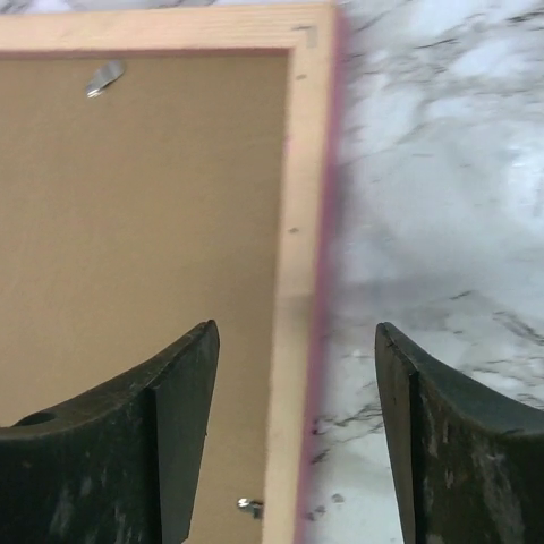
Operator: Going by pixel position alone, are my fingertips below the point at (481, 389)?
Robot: no
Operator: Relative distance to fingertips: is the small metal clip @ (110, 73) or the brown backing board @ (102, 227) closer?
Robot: brown backing board
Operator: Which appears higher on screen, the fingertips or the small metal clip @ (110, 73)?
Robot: the small metal clip @ (110, 73)
